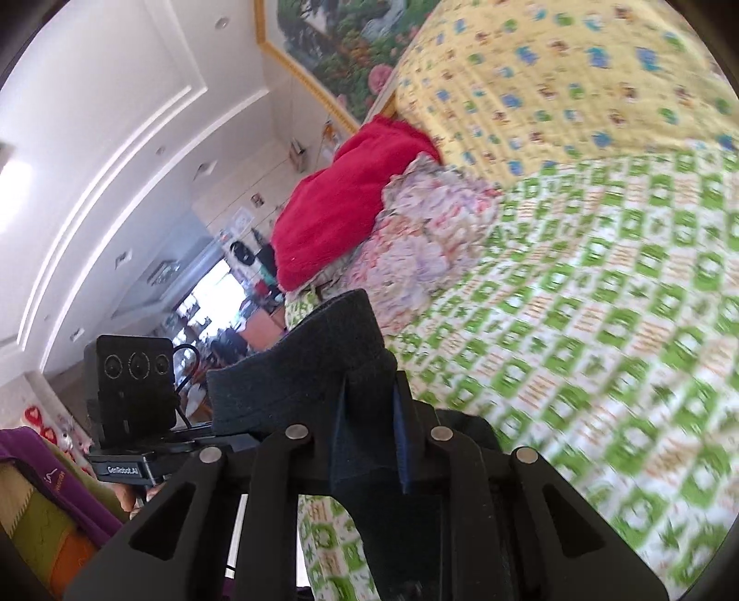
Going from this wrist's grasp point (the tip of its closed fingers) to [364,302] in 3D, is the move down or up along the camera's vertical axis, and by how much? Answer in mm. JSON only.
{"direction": "up", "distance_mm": 37}

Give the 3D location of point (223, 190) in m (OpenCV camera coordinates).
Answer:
(-1.548, -1.235, 2.611)

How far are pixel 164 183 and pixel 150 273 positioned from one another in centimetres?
207.9

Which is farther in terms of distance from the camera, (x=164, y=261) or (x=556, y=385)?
(x=164, y=261)

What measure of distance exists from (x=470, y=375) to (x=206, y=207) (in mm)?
3157

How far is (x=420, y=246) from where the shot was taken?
0.556 metres

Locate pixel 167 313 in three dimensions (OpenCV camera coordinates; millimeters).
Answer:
(-3543, 158, 4138)

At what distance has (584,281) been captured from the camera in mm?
260

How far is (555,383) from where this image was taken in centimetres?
21.8

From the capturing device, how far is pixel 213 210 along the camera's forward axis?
8.621 ft

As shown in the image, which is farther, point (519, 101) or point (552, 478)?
point (519, 101)

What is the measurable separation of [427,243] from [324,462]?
1.710 feet

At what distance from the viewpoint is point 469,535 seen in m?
0.042

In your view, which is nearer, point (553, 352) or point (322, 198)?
point (553, 352)

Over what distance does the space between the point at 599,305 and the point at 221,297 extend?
4963mm

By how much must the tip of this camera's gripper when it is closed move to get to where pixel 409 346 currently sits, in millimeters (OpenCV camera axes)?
(67, 31, 321)

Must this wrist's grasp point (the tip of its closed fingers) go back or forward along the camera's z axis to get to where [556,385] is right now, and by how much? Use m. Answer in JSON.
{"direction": "forward", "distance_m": 0.087}

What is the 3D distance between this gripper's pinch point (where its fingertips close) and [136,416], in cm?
18.1

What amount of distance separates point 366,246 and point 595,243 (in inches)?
18.85

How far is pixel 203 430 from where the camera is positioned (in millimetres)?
169

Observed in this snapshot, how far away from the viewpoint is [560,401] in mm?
201

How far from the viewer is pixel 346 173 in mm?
634

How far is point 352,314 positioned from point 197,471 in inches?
3.36

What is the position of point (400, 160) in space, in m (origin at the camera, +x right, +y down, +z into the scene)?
(0.076, -0.332, 0.590)

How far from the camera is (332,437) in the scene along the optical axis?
0.082 meters

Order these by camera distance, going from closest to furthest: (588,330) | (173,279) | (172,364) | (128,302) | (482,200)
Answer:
(172,364)
(588,330)
(482,200)
(128,302)
(173,279)

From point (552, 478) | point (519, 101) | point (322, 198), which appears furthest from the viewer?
point (322, 198)
